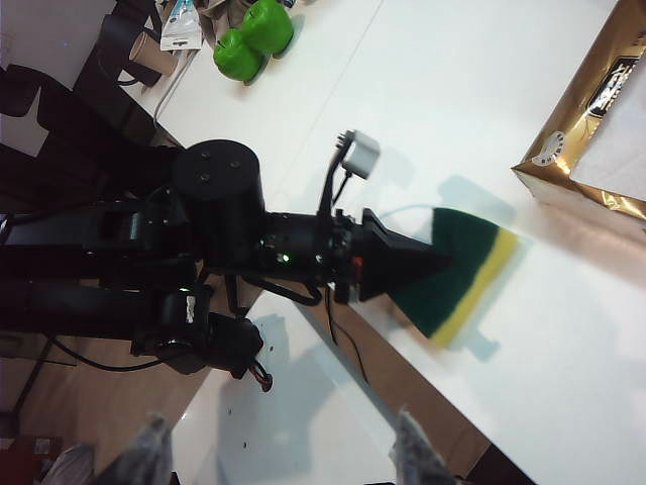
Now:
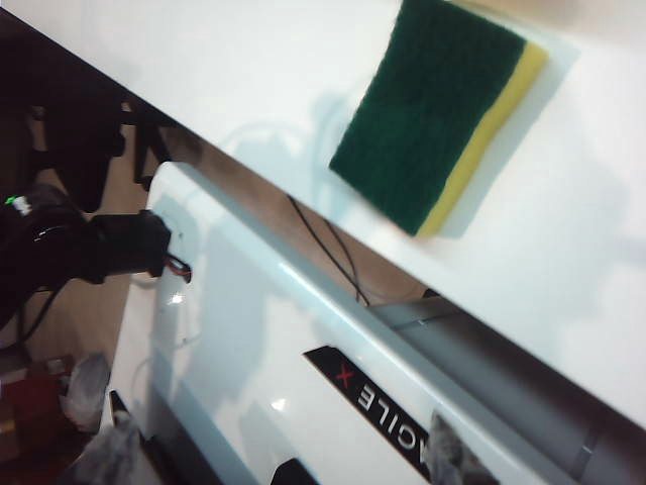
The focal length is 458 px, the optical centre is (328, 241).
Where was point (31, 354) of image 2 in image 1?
[21, 426]
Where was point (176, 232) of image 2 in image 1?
[268, 345]
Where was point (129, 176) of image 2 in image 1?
hidden
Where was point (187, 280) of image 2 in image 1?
[265, 389]
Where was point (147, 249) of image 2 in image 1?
[240, 352]
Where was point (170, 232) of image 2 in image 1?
[263, 342]
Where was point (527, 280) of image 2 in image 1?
[586, 461]
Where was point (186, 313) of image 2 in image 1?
[253, 419]
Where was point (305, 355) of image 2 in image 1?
out of view
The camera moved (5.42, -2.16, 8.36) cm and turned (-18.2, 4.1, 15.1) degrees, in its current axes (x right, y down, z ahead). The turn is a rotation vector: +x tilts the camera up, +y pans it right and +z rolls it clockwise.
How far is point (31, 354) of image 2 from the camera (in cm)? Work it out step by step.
Match in image 1: (21, 426)
Lens distortion: small
Corrected for the turn = (21, 426) rotated by (18.2, -4.1, -15.1) degrees = (43, 349)
Parallax in x = 43 - 31 = 12 px
Pixels from centre = 43 - 328 = -285 px
Depth = (focal length · move right - pixels from centre · move ahead) / parallax = (458 · 5.42 - (-285) · 8.36) / 12 = (2482.36 - (-2382.6)) / 12 = 4864.96 / 12 = 405.4 cm
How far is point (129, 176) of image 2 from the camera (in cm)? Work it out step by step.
Match in image 1: hidden, so can't triangulate
Depth ≈ 224.6 cm
